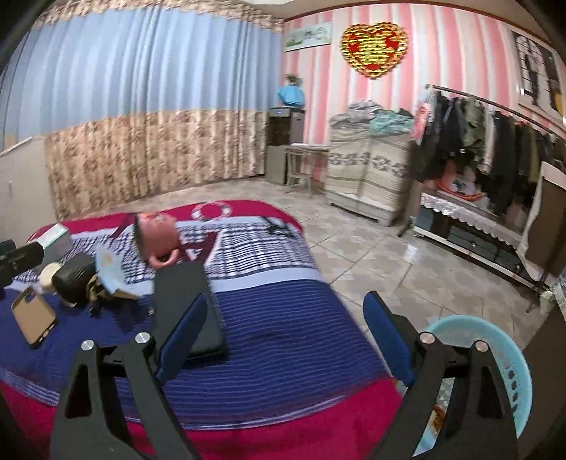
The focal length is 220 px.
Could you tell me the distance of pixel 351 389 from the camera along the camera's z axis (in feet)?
0.522

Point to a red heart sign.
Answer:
(374, 50)

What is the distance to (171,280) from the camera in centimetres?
25.9

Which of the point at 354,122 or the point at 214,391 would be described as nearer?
the point at 214,391

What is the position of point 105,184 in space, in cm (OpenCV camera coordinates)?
(-184.5, -49.3, 164.8)

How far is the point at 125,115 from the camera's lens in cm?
152.0

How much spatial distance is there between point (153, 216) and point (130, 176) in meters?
2.170

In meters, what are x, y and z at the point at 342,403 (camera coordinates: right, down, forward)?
(0.052, 0.153, 0.145)

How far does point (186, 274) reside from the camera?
274mm

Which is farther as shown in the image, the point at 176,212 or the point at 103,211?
the point at 103,211

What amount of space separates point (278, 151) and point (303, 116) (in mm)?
585

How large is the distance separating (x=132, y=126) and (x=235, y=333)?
236.8 centimetres

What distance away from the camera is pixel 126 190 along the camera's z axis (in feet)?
6.112

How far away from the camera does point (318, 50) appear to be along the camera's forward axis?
205.7 cm

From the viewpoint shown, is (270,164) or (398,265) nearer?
(398,265)

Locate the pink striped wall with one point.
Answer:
(442,53)

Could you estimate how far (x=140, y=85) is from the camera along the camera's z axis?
4.807 feet

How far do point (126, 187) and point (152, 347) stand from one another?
2.477 meters

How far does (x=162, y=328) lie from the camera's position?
7.4 cm
